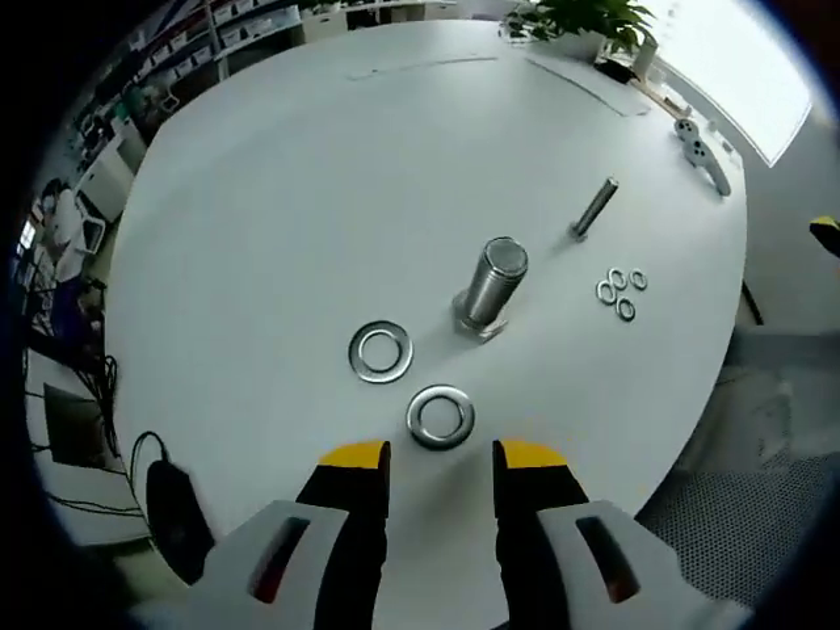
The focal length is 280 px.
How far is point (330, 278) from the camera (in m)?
0.17
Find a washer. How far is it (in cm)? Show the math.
Pixel: (439, 442)
Edges: (407, 417), (474, 417)
Span in the image = 474 - 407 = 67 px
Real span ≈ 3.6 cm
Depth = focal length · real span / span in the image = 280 · 3.6 / 67 = 15.0 cm
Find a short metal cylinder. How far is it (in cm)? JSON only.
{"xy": [503, 261], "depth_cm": 10.1}
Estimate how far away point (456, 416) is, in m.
0.14
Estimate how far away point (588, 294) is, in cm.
17.4
